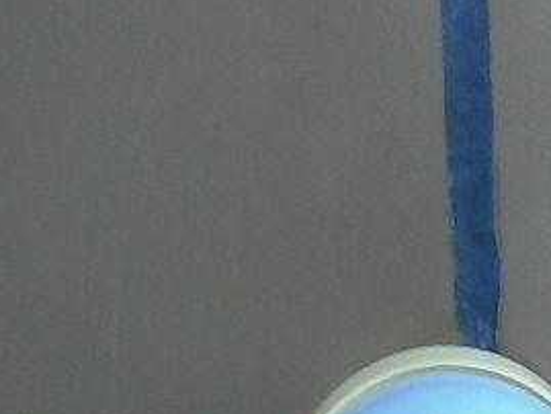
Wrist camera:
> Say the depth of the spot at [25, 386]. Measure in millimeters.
roughly 201 mm
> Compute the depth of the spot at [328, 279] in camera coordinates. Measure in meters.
roughly 0.194 m
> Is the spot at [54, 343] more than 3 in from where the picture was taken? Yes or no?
yes
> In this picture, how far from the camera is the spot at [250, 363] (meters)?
roughly 0.196 m
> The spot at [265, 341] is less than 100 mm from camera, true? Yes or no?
no
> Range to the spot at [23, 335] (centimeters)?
roughly 20.1 cm
